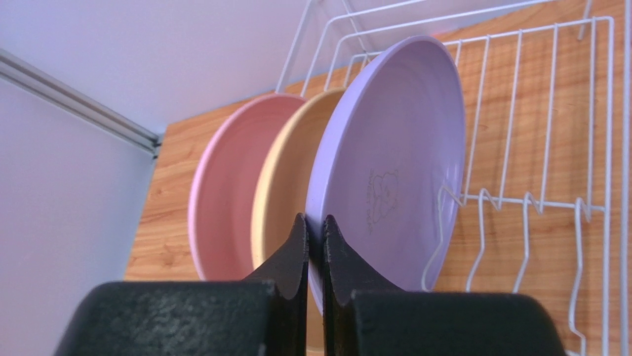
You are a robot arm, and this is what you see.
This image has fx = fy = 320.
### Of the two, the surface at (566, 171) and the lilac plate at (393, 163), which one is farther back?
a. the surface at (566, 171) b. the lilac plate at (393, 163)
a.

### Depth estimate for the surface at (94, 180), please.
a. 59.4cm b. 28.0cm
a.

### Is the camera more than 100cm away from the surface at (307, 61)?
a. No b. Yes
a.

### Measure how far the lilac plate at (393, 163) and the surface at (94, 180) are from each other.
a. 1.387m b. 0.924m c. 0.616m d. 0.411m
c.

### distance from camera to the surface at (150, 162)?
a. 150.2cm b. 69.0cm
b.

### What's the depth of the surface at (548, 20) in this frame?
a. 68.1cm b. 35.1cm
b.

